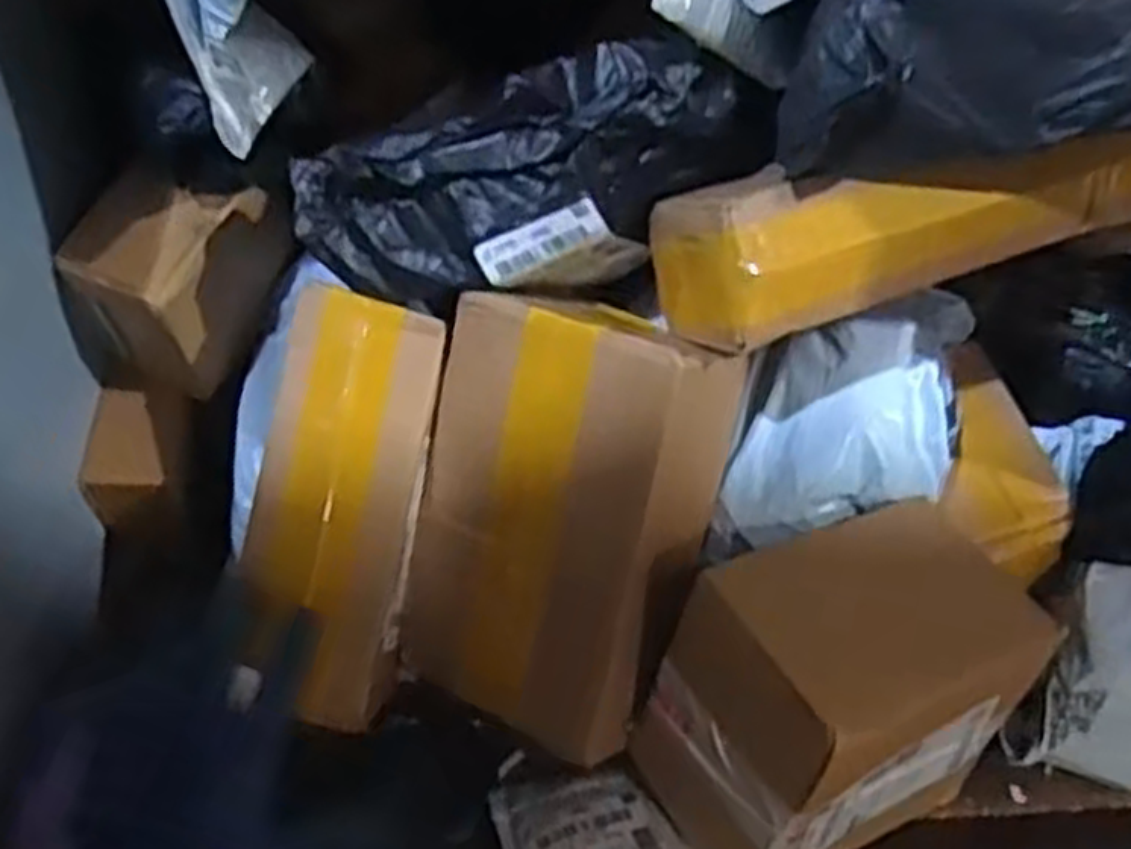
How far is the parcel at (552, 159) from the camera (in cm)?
62.8
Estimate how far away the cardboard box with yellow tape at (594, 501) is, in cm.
65.7
